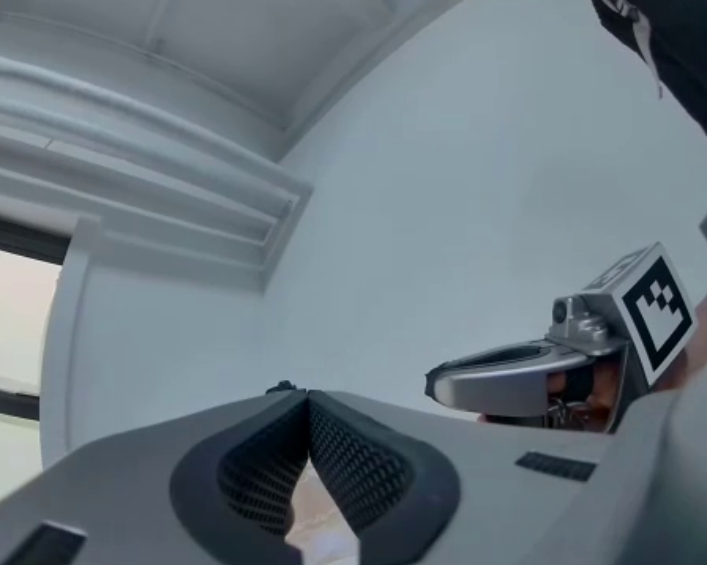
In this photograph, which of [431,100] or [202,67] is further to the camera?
[202,67]

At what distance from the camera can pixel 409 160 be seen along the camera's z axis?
0.834 m

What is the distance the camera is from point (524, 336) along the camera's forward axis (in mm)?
534

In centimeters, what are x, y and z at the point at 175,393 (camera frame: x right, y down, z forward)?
(-78.6, 52.8, 85.6)

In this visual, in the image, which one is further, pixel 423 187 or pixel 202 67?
pixel 202 67

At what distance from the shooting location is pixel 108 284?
0.735m

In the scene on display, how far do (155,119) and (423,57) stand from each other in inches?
46.83

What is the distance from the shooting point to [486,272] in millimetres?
622

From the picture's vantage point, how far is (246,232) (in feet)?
4.590

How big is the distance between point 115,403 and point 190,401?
0.334m

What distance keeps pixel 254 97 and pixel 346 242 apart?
5.978ft

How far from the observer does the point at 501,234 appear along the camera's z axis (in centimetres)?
60.5

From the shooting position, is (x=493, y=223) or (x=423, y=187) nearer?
(x=493, y=223)

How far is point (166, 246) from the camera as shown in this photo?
0.994 meters

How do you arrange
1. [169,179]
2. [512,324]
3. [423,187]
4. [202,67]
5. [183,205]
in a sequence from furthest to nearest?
1. [202,67]
2. [183,205]
3. [169,179]
4. [423,187]
5. [512,324]

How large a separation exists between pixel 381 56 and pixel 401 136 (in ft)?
3.197

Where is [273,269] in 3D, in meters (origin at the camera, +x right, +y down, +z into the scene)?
(-0.464, -0.076, 1.336)

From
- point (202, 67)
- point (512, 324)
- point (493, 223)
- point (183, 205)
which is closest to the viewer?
point (512, 324)

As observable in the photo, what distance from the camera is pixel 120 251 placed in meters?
0.805

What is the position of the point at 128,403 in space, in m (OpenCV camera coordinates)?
(-0.919, 0.539, 0.686)

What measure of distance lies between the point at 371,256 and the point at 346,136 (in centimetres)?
68.9

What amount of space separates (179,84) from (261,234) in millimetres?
1338

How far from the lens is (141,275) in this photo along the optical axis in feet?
2.842
